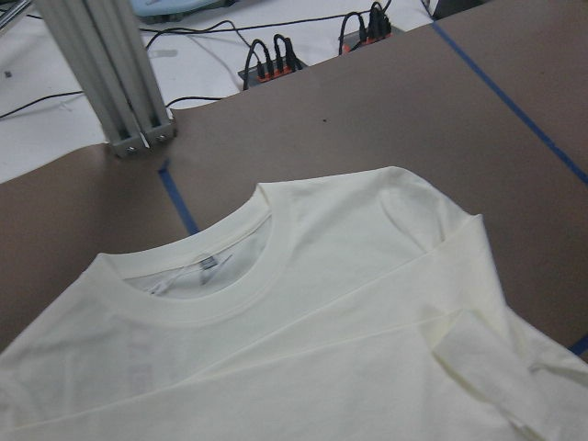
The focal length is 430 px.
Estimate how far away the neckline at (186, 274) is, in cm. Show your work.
Real size ≈ 17.4 cm
Opposite edges: (112, 308), (290, 229)
Apparent size = √((290 − 112)² + (308 − 229)²) = 195 px
Depth = focal length × real size / apparent size = 430 × 17.4 / 195 = 38.4 cm
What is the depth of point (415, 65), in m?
0.53
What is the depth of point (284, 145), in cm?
46.1
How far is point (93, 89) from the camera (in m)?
0.35
